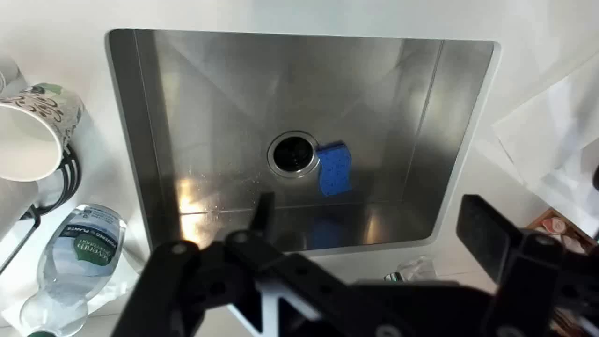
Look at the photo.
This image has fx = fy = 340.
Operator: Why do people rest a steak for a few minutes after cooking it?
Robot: So it keeps its juices
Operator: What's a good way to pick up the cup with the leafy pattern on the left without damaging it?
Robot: Grip it lightly, without squeezing
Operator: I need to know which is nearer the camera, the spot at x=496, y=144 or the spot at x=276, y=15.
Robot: the spot at x=276, y=15
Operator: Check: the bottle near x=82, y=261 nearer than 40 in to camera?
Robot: yes
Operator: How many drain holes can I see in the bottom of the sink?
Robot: There is one drain hole in the sink.
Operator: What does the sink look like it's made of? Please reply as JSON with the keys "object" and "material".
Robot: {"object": "sink", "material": "stainless steel"}
